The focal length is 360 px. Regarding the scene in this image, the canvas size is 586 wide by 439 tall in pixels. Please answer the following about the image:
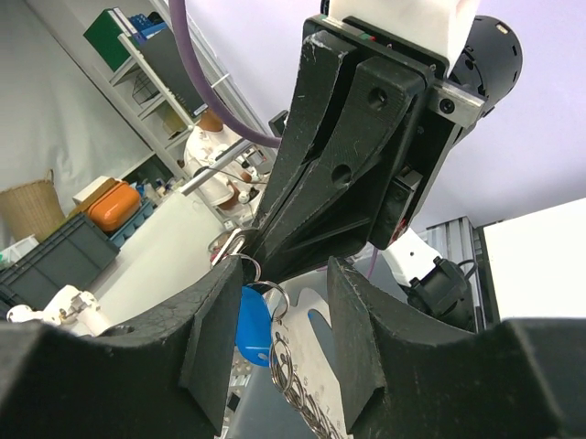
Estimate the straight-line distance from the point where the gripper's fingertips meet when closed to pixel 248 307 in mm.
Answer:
30

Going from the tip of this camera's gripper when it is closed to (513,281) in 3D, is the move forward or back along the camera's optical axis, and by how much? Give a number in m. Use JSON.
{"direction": "forward", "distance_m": 0.454}

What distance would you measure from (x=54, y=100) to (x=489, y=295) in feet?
9.52

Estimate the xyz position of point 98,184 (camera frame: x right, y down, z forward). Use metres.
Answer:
(-1.324, -0.234, 2.461)

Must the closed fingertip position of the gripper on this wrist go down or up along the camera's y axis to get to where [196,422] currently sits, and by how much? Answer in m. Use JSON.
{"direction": "down", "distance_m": 0.026}

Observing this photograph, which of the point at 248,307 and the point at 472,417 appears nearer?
the point at 472,417

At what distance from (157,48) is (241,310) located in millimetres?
854

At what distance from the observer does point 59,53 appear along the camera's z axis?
2.61 m

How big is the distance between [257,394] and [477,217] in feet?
1.99

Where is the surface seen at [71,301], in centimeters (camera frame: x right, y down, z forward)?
(-52.5, 19.9, 85.5)

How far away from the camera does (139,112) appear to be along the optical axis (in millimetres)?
2779

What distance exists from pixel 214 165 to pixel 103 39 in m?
2.21

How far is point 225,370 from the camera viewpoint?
4.35 inches

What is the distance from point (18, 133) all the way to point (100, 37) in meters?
0.87

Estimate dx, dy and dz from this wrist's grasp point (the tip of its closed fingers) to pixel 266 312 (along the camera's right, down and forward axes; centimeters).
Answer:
(-0.8, 2.4, 1.5)

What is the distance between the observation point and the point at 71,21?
2.54 meters

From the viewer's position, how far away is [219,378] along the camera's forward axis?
10.1 centimetres

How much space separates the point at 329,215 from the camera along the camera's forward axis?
6.89 inches

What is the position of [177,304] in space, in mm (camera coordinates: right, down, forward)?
(-29, 22, 91)

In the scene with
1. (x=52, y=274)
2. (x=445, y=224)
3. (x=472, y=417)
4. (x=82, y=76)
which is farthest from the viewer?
(x=82, y=76)

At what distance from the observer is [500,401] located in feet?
0.12

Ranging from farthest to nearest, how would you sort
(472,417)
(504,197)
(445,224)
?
(445,224) > (504,197) > (472,417)

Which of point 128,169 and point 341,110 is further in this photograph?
point 128,169

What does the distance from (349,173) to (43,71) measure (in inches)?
121.77

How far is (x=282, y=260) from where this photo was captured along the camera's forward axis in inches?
6.62

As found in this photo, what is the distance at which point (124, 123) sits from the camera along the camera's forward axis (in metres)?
2.84

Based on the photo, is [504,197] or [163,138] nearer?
[504,197]
